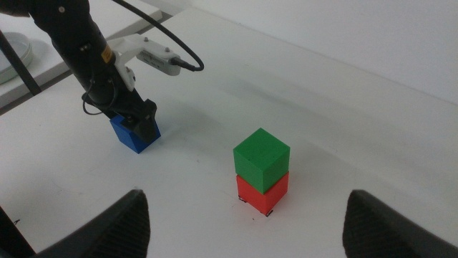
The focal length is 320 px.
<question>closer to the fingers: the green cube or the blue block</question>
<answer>The green cube</answer>
